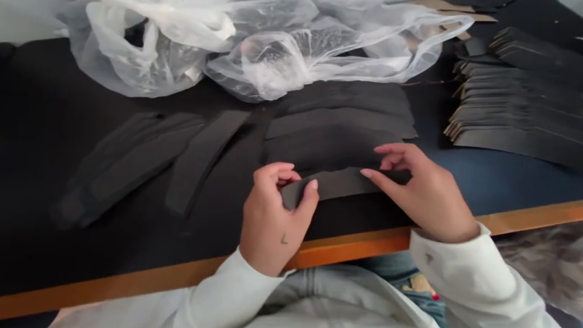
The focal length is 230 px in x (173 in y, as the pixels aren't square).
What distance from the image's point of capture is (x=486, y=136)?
12.56 inches

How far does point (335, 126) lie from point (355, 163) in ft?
0.241

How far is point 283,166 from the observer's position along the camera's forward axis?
10.42 inches

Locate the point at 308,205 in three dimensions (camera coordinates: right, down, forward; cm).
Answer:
(1.9, 5.7, 26.7)

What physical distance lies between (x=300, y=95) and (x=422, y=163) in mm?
220

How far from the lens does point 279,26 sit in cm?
31.3

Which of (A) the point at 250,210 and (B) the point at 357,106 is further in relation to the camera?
(B) the point at 357,106

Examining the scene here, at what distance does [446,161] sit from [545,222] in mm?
154

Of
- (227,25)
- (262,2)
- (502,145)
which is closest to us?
(227,25)

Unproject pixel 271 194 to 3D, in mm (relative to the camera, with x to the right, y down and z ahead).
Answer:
(-19, 38, 245)

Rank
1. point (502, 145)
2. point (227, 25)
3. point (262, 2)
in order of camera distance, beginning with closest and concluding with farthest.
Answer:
point (227, 25), point (262, 2), point (502, 145)

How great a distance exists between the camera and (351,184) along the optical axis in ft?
0.978

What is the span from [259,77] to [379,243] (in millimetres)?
310

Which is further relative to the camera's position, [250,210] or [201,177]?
[201,177]

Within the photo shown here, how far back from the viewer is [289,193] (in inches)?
10.62

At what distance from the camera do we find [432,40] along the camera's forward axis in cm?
31.2

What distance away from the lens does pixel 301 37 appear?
10.23 inches

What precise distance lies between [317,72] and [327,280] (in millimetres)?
389

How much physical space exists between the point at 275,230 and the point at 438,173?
0.178 metres

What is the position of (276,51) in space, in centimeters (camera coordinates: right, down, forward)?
(-1.9, -18.4, 25.7)

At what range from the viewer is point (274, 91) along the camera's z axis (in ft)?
0.992

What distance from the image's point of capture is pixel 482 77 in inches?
13.19
